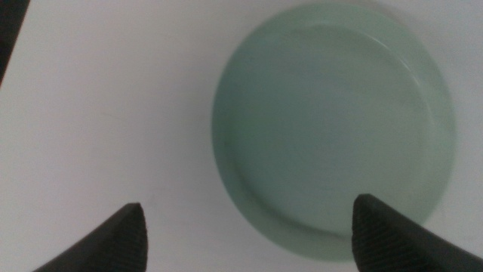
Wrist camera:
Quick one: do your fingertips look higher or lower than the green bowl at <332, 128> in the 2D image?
lower
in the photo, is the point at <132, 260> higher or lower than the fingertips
lower
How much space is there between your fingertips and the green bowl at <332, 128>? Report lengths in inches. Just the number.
6.4
